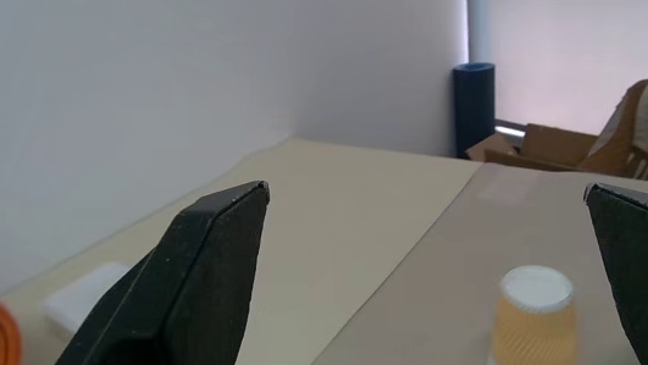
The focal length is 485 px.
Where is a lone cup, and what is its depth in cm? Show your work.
Location: (532, 339)
Edges: (491, 335), (577, 335)
Span in pixels = 577 - 491 = 86 px
Real span ≈ 6.3 cm
Depth = focal length · real span / span in pixels = 485 · 6.3 / 86 = 35.5 cm
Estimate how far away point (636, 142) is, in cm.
103.8
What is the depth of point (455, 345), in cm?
41.1
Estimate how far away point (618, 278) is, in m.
0.091
